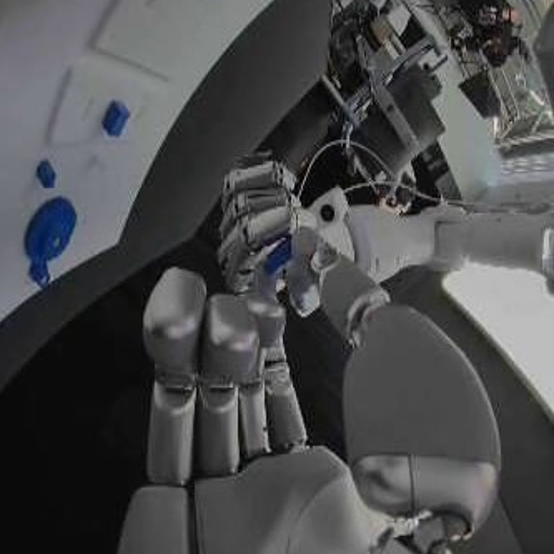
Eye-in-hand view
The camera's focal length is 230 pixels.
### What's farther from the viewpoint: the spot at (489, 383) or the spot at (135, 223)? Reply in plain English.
The spot at (489, 383), it's more distant.

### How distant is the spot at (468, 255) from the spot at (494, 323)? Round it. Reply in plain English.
Roughly 69 inches.

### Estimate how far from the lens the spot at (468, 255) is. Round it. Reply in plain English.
Approximately 12 inches.

